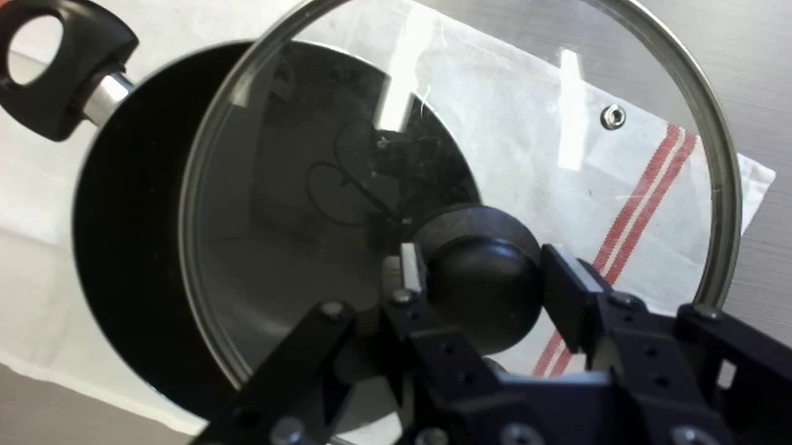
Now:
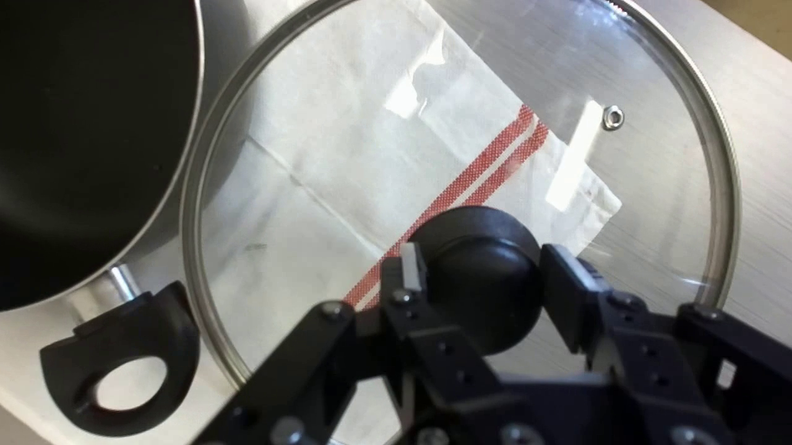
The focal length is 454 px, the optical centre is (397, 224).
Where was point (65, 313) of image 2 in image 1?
hidden
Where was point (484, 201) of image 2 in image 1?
[655, 209]
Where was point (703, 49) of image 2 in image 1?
out of view
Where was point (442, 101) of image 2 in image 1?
[601, 144]
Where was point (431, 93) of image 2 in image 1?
[590, 141]
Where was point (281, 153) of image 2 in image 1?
hidden
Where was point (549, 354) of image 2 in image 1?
[746, 310]
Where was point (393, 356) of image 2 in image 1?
on the gripper
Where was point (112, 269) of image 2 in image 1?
hidden
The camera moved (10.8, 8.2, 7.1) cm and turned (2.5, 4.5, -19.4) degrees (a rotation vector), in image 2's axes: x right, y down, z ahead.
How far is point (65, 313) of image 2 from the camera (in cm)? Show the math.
Match in image 1: hidden, so can't triangulate
Estimated depth: about 32.1 cm
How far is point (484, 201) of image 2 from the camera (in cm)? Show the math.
Match in image 1: (655, 209)
Lens distortion: small
Corrected for the turn = (655, 209) rotated by (-2.5, -4.5, 19.4) degrees = (599, 306)
Parallax in x = 599 - 484 = 115 px
Pixels from centre = 599 - 397 = 202 px
Depth = (focal length * move right - pixels from centre * move ahead) / parallax = (454 * 10.8 - 202 * 7.1) / 115 = (4903.2 - 1434.2) / 115 = 3469 / 115 = 30.2 cm
